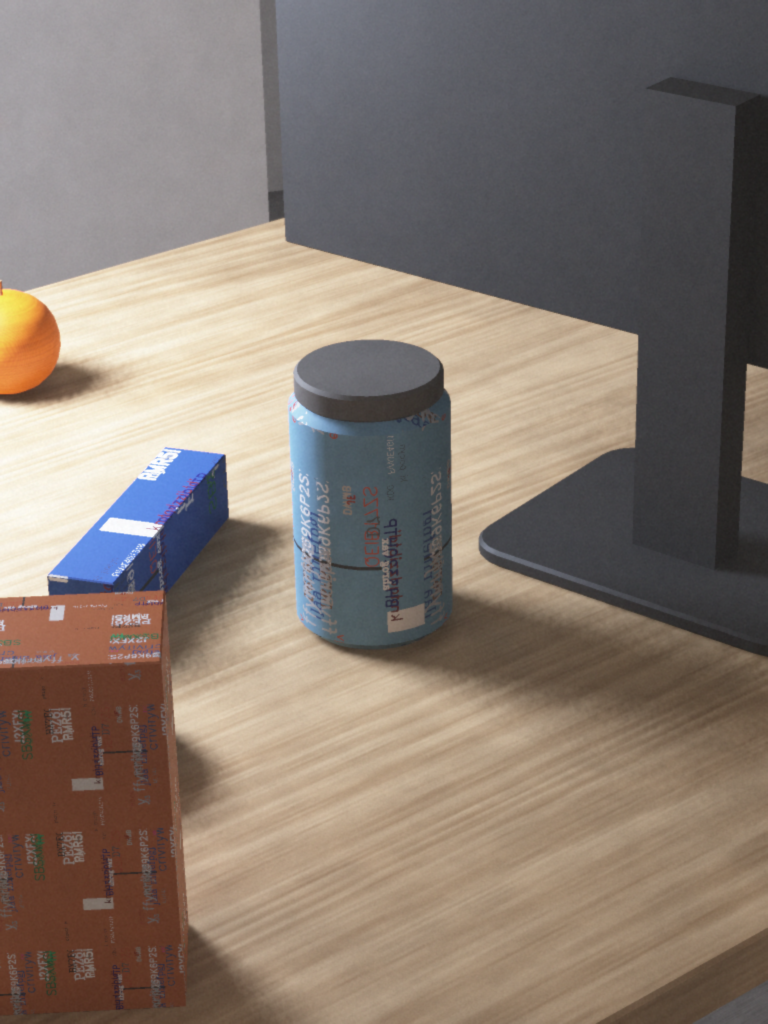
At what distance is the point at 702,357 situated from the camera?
132.6 cm

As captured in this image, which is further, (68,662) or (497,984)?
(497,984)

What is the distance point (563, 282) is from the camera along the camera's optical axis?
1.401 meters

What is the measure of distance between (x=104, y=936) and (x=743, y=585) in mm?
476

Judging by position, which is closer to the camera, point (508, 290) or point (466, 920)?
point (466, 920)

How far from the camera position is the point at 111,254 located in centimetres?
329.3

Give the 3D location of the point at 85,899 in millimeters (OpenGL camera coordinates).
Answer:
(-125, -162, -1024)

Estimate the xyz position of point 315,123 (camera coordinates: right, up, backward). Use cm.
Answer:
(-4.1, 23.5, -147.6)

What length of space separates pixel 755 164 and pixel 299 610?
343 mm

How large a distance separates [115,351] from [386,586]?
469 millimetres

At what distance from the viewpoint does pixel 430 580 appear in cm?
131.3

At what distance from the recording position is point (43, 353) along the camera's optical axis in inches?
63.49

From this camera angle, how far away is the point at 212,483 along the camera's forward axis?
4.704 feet

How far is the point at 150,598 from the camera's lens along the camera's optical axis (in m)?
1.022

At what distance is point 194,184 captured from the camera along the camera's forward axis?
10.957 ft

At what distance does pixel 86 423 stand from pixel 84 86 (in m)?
1.666

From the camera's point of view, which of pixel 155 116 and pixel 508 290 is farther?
pixel 155 116
